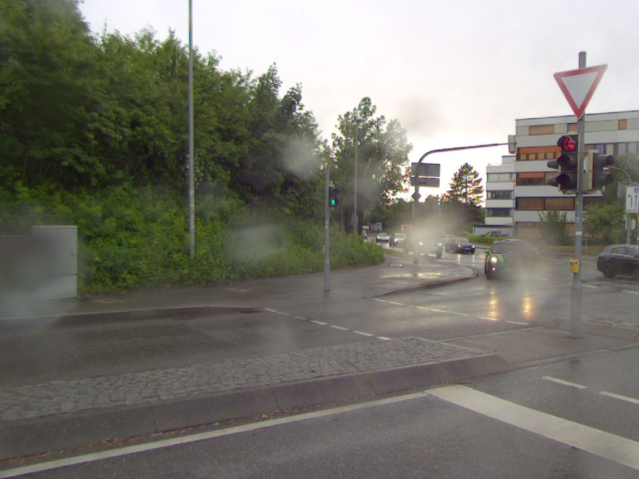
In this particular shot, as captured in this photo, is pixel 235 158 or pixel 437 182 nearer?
pixel 235 158

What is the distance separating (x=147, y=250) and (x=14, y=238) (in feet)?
11.1

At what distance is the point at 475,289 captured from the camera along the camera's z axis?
15.2 m

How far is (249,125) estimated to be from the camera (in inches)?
900

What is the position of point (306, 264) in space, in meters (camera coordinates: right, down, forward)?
(-0.44, 0.86, 20.02)

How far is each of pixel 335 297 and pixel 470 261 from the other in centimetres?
1664

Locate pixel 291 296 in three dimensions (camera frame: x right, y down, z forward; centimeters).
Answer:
(-64, 129, 1297)

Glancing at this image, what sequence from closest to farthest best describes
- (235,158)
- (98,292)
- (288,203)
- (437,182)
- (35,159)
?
(98,292) → (35,159) → (235,158) → (288,203) → (437,182)

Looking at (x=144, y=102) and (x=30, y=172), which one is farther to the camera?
(x=144, y=102)

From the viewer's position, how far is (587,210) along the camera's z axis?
2246 inches

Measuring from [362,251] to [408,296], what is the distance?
11297 millimetres

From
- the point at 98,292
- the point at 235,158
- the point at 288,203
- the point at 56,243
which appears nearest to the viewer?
the point at 56,243

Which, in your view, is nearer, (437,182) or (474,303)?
(474,303)

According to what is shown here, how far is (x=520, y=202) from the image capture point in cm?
7114

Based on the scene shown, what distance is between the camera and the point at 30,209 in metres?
14.0

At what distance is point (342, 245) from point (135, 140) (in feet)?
30.3

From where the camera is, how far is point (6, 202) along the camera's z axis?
552 inches

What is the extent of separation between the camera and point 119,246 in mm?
14175

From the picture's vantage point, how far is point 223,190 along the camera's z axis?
71.1 feet

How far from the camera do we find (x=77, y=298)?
12.0 meters

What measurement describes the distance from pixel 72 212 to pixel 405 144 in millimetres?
36085

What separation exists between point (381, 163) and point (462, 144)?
20.0 meters

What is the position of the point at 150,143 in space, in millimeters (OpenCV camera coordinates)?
(-5367, -2971, 18284)
